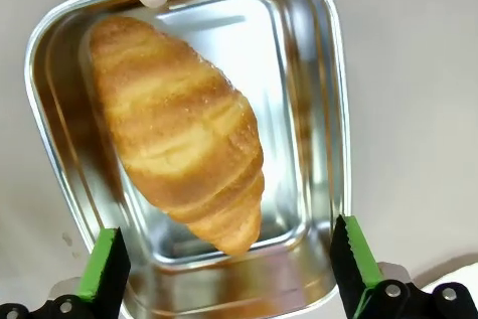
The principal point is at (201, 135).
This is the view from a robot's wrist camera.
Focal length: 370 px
Determine the vector, in metres, from the camera's origin to the croissant, with components along x right, y down, z forward.
Answer: (-0.010, 0.002, 0.157)
